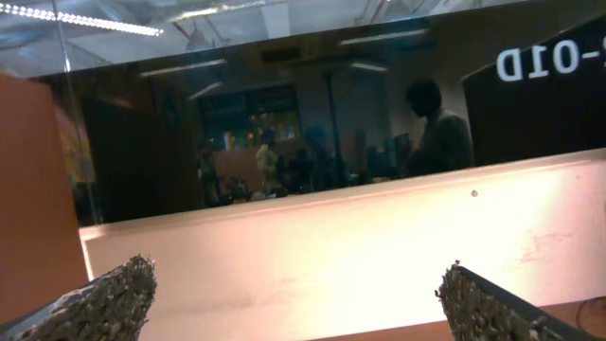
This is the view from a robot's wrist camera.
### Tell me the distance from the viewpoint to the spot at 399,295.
82.6 cm

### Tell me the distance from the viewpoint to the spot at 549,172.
80.2 cm

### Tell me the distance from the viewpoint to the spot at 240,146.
84.5 cm

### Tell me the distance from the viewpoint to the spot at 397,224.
81.2 cm

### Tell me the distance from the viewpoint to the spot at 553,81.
82.7 cm

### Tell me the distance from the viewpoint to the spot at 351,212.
81.0 cm

